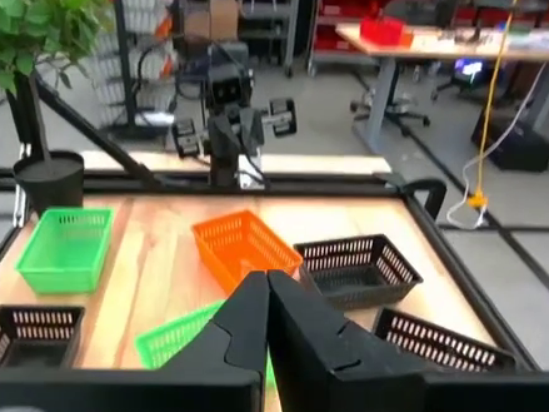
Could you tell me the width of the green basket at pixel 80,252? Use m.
Approximately 0.116 meters.

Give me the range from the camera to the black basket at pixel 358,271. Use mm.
Approximately 635 millimeters.

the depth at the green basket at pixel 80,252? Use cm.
Approximately 65.6 centimeters.

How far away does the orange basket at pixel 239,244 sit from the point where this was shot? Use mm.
Approximately 677 millimeters.

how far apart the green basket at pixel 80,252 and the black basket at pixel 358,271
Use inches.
Approximately 17.5 inches.

